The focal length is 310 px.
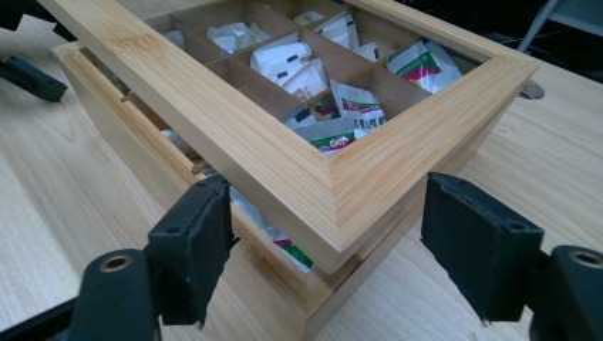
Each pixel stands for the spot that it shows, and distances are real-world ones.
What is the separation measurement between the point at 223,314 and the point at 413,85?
17.7 cm

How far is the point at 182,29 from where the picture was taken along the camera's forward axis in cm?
22.4

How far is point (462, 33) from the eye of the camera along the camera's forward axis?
24.3 centimetres

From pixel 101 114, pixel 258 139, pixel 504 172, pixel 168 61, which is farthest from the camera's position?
pixel 504 172

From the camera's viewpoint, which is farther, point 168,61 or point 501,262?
point 168,61

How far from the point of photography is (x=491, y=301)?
6.8cm

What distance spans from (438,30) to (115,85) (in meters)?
0.24

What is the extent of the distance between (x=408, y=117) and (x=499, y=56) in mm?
136

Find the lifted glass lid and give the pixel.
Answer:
[299,152]

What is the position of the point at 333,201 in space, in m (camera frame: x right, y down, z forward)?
(0.009, 0.009, 0.088)

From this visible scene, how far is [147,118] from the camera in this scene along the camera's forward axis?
16.1 cm

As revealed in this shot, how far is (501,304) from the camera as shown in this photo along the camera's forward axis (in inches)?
2.69

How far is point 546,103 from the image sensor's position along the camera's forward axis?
0.33 meters

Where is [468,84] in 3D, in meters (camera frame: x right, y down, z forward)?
(0.097, -0.050, 0.178)

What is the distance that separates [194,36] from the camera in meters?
0.22

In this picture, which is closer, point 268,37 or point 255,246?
point 255,246

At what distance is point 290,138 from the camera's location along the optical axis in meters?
0.10

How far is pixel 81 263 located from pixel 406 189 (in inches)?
7.57
